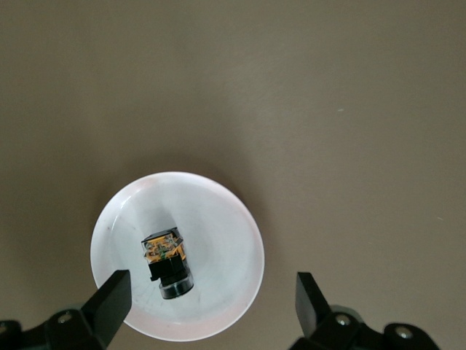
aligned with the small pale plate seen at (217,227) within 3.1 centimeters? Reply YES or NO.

YES

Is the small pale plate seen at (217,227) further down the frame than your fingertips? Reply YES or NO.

NO

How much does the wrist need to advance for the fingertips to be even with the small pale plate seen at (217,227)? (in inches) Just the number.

5.6

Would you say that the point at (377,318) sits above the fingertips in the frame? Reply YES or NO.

NO

